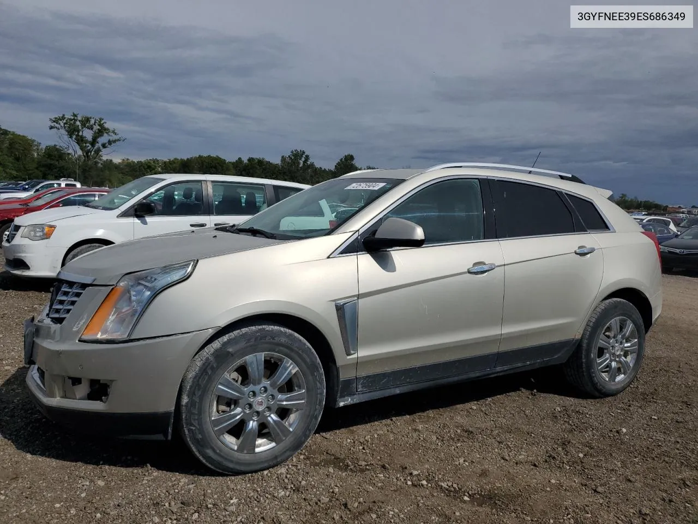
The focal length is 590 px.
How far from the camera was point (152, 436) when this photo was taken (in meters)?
3.00

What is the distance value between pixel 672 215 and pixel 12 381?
48.0m

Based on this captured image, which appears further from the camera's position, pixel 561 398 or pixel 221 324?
pixel 561 398

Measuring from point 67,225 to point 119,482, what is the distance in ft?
18.5

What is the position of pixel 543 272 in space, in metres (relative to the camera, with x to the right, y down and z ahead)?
(1.38, 0.07, 4.20)

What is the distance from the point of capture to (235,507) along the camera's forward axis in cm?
288

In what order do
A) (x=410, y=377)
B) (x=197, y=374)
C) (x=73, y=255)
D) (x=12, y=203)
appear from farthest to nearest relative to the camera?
(x=12, y=203) → (x=73, y=255) → (x=410, y=377) → (x=197, y=374)

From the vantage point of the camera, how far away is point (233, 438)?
3164 millimetres

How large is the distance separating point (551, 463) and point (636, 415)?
4.11 ft

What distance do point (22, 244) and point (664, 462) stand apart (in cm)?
768

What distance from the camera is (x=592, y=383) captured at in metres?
4.57

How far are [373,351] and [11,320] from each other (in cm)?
476

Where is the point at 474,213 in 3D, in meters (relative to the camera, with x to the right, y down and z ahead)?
(0.88, -0.34, 4.11)

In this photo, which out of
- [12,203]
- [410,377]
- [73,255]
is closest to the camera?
[410,377]

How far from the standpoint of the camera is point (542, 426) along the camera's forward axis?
4105 mm

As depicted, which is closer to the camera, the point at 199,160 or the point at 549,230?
the point at 549,230

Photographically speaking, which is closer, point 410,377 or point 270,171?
point 410,377

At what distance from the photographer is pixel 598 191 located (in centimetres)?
500

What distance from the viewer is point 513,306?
13.3ft

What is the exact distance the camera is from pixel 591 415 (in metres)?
4.34

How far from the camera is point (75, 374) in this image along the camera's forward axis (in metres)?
2.96

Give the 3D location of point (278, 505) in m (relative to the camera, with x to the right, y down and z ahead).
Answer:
(-0.35, 1.21, 2.92)

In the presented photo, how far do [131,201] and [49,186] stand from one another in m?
26.4
